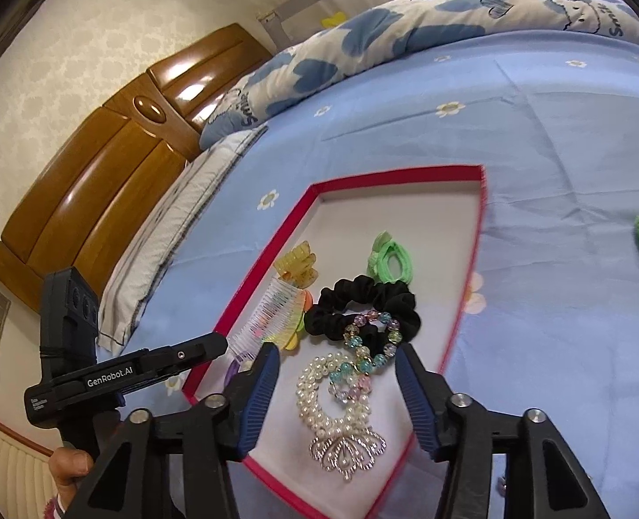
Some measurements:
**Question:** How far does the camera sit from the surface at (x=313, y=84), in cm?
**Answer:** I'd say 70.8 centimetres.

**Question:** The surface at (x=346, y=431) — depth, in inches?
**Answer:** The surface at (x=346, y=431) sits about 5.5 inches away.

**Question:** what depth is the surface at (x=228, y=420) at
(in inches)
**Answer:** Estimated at 2.8 inches.

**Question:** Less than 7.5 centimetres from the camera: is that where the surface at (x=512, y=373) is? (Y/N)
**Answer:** N

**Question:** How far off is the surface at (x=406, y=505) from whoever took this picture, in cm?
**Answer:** About 9.9 centimetres from the camera.

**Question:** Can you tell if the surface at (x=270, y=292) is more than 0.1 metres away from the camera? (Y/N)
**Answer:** Y

